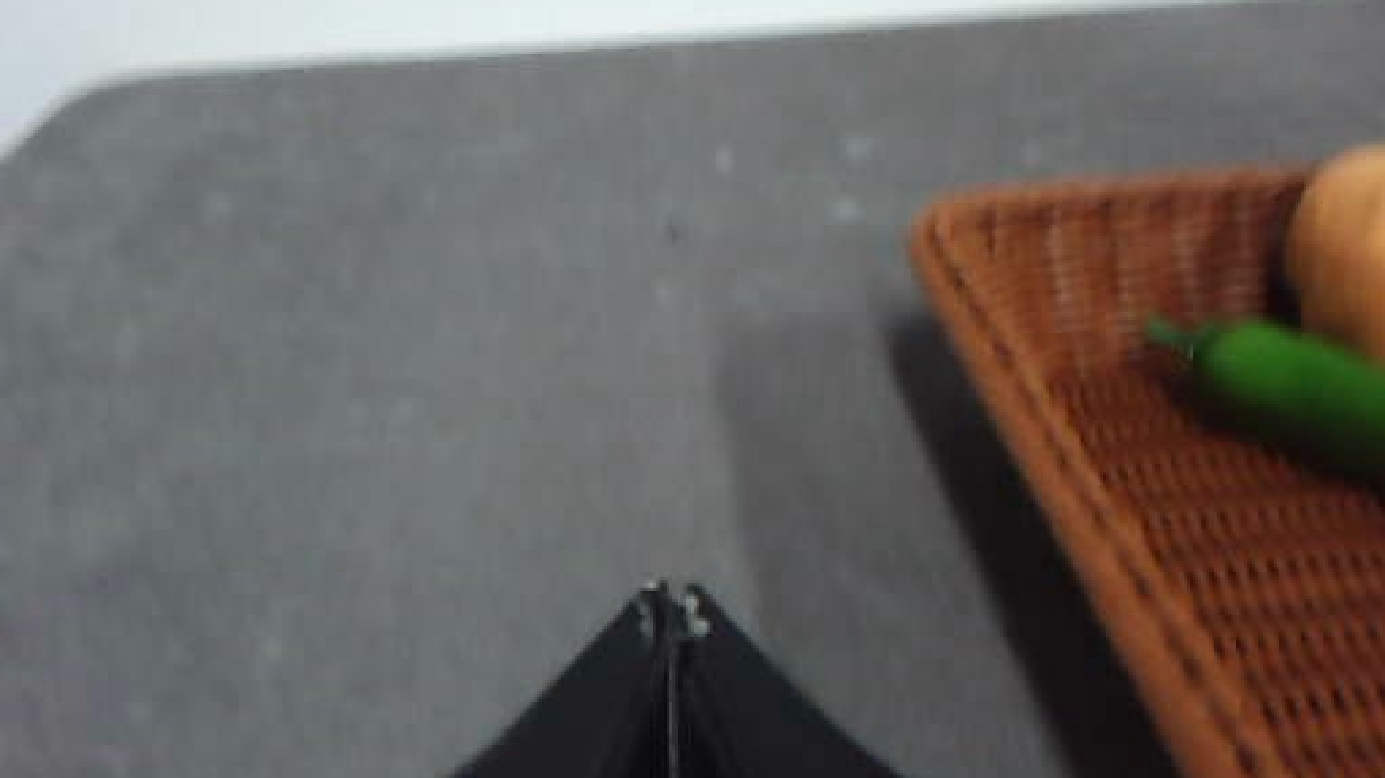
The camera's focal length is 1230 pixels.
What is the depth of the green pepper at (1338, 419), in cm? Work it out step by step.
Real size ≈ 2.9 cm
Opposite edges: (1318, 466), (1364, 361)
Size in the image = √((1364 - 1318)² + (466 - 361)²) = 115 px
Distance = focal length · real size / size in the image = 1230 · 2.9 / 115 = 31.0 cm
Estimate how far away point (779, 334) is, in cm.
43.7
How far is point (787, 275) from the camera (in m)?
0.475
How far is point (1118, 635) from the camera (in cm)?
22.4
